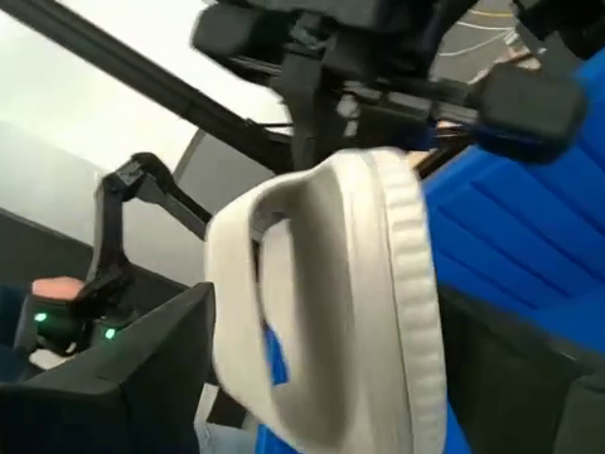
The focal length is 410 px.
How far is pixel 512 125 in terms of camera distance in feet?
0.580

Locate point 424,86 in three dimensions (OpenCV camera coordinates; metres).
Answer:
(0.053, -0.062, 0.182)

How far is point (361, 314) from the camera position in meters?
0.089

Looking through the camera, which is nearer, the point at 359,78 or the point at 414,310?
the point at 414,310

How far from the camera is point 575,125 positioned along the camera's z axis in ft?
0.548

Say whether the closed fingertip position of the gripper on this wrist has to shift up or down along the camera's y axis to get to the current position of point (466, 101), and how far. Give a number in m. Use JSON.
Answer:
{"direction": "up", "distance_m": 0.074}

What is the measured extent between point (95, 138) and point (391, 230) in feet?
9.452

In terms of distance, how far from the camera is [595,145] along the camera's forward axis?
27.4 cm

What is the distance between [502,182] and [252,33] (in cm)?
20.4

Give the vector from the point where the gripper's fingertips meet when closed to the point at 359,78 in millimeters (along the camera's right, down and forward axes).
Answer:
(20, -85, 74)

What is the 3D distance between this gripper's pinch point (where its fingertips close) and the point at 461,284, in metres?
0.317

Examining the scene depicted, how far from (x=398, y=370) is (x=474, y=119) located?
135 millimetres

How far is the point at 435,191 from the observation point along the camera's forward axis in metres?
0.315

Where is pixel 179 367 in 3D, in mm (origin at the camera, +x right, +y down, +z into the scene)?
(-24, 27, 77)

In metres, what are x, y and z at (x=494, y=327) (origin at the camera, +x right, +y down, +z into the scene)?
(0.036, 0.019, 0.079)

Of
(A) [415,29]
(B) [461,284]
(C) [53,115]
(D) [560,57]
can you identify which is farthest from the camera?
(C) [53,115]

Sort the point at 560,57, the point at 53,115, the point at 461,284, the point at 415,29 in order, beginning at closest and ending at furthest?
1. the point at 415,29
2. the point at 461,284
3. the point at 560,57
4. the point at 53,115

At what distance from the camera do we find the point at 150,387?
0.065 meters

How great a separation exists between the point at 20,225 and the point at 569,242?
2.177 m

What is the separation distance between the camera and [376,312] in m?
0.088

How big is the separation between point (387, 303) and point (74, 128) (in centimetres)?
291.2

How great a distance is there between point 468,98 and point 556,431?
15.3 cm

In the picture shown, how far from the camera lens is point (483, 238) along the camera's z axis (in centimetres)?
34.3

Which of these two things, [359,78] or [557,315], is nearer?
[359,78]

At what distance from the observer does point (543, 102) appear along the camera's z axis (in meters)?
0.172

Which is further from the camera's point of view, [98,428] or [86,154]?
[86,154]

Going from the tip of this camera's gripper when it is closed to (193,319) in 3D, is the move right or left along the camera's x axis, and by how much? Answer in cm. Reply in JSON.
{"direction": "left", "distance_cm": 2.8}
